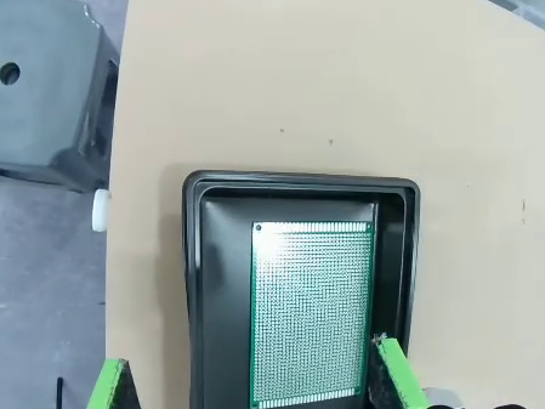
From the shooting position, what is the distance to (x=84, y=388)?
1022 millimetres

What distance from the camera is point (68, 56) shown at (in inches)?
23.61

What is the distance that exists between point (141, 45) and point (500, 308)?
13.05 inches

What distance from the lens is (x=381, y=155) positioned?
279 millimetres

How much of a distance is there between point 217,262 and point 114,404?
0.443 ft

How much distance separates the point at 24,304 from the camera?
974mm

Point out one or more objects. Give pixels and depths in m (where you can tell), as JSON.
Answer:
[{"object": "grey stool", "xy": [21, 89], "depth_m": 0.578}, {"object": "black ESD tray", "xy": [204, 331]}]

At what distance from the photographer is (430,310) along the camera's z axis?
299 millimetres

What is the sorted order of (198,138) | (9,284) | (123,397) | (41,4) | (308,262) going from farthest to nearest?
1. (9,284)
2. (41,4)
3. (308,262)
4. (198,138)
5. (123,397)

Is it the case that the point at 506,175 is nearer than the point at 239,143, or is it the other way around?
the point at 239,143

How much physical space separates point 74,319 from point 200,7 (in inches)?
38.97

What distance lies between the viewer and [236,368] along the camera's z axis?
0.820 feet

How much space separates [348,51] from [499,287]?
0.222m

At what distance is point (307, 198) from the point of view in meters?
0.260

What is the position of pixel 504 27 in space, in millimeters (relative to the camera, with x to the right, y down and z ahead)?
(197, -152, 317)

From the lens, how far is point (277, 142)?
0.254m

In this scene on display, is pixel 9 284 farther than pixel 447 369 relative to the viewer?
Yes

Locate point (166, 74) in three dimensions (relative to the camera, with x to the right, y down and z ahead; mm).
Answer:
(-58, -72, 231)
